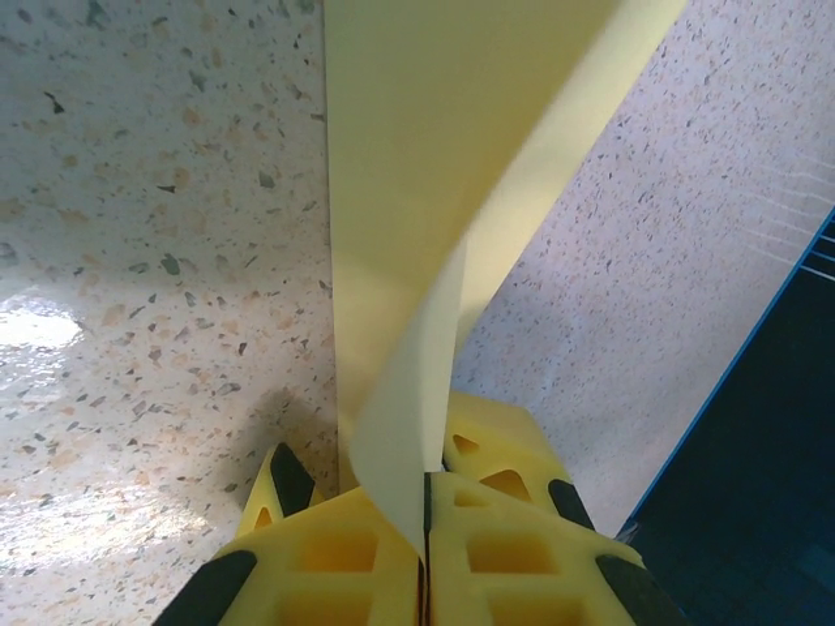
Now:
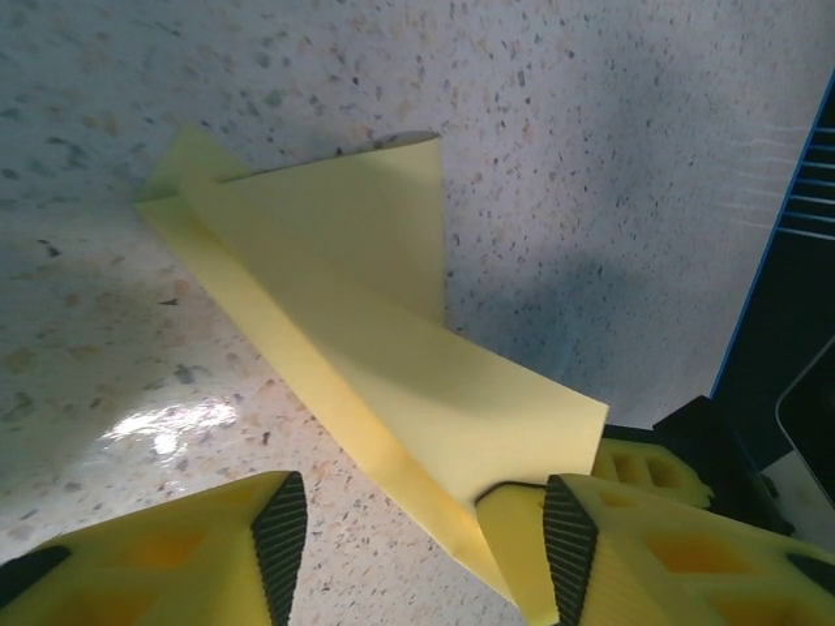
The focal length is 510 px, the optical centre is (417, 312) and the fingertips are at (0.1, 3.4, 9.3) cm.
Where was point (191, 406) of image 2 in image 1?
[172, 298]
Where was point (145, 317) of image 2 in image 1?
[140, 197]
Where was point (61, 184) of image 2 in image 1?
[75, 39]
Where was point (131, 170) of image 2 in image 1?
[149, 41]
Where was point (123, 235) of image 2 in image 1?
[131, 108]
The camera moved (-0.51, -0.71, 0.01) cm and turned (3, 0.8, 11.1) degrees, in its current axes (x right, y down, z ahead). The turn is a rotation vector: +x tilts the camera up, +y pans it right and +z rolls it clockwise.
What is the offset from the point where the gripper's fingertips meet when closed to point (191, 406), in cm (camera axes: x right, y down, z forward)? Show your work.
Same point in image 1: (172, 298)
Lens distortion: small
Without the rotation = (172, 298) rotated by (-3, -0.8, -11.1) degrees = (167, 373)
Parallax in y = 373 - 406 = -33 px
Pixels from centre = 373 - 312 = 61 px
Depth = (focal length * move down - pixels from centre * move ahead) / parallax = (510 * (-0.71) - 61 * 0.01) / (-33) = (-362.1 - 0.61) / (-33) = -362.71 / (-33) = 11.0 cm
Right of the camera = (x - centre x) * depth / focal length = (191 - 417) * 11.0 / 510 = -4.9 cm
Down from the camera = (y - centre y) * depth / focal length = (406 - 312) * 11.0 / 510 = 2.0 cm
Offset = (right, down, depth) - fingertips = (-4.9, 2.0, 11.0) - (0.1, 3.4, 9.3) = (-5.0, -1.4, 1.7) cm
Between the fingers? no
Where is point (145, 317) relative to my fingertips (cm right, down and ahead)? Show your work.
Same point in image 1: (140, 197)
Lens distortion: small
Without the rotation = (140, 197) rotated by (-3, -0.8, -11.1) degrees = (118, 280)
Parallax in y = 280 - 317 = -37 px
Pixels from centre = 280 - 312 = -32 px
Depth = (focal length * move down - pixels from centre * move ahead) / parallax = (510 * (-0.71) - (-32) * 0.01) / (-37) = (-362.1 - (-0.32)) / (-37) = -361.78 / (-37) = 9.8 cm
Right of the camera = (x - centre x) * depth / focal length = (145 - 417) * 9.8 / 510 = -5.2 cm
Down from the camera = (y - centre y) * depth / focal length = (317 - 312) * 9.8 / 510 = 0.1 cm
Offset = (right, down, depth) - fingertips = (-5.2, 0.1, 9.8) - (0.1, 3.4, 9.3) = (-5.3, -3.3, 0.5) cm
Between the fingers? no
